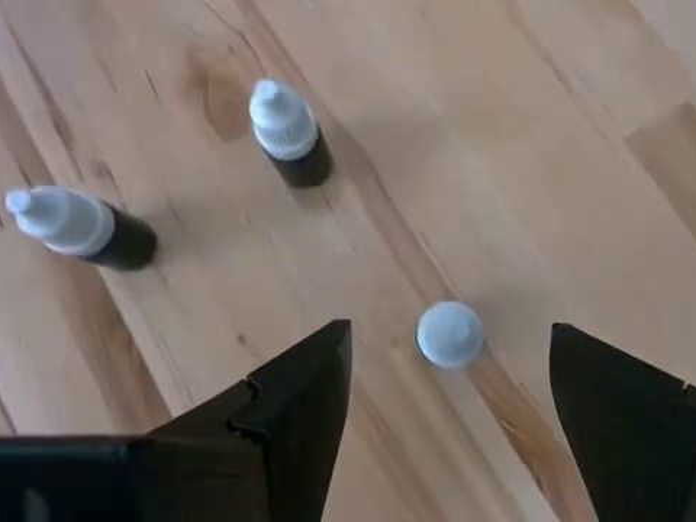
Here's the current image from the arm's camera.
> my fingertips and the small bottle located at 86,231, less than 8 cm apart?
no
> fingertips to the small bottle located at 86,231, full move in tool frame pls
left: 10.1 cm, up: 2.0 cm and forward: 2.7 cm
